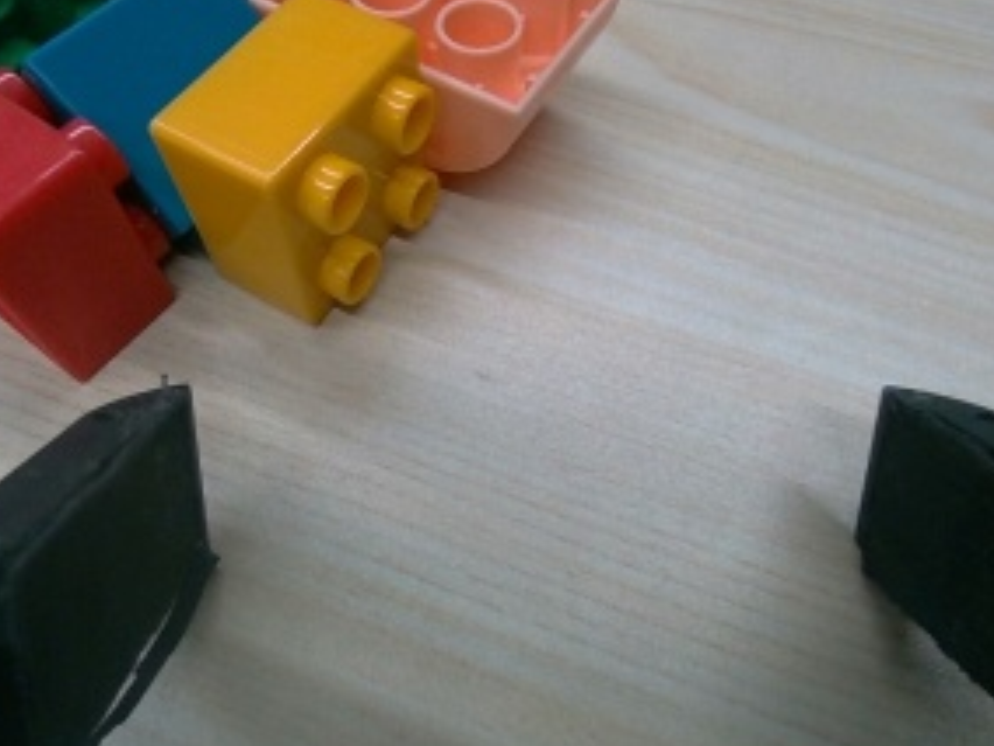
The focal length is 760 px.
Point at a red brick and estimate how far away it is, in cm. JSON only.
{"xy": [1, 197], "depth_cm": 8.7}
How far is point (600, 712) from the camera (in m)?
0.090
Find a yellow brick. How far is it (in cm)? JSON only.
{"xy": [295, 152], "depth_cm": 8.9}
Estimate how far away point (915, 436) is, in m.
0.077
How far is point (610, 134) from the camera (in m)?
0.134
